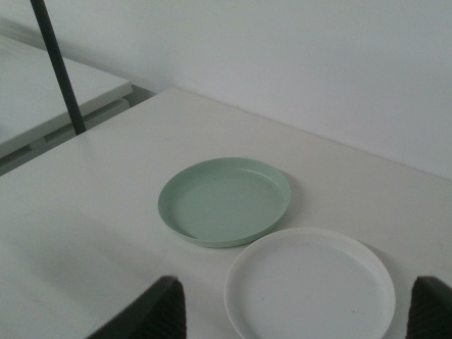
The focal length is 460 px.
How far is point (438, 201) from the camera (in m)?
0.627
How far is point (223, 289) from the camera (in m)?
0.514
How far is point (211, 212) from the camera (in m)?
0.637
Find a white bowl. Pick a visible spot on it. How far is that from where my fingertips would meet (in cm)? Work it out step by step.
Where the fingertips would meet: at (296, 310), depth ≈ 11.9 cm
White bowl: at (311, 296), depth ≈ 51.7 cm
Ahead = object depth − fingertip depth = 51.7 − 11.9 = 39.8 cm
Right of the fingertips ≈ 4.2 cm
Down from the fingertips ≈ 9.2 cm
Straight-line distance = √(ahead² + right² + down²) = √(39.8² + 4.2² + 9.2²) = 41.1 cm
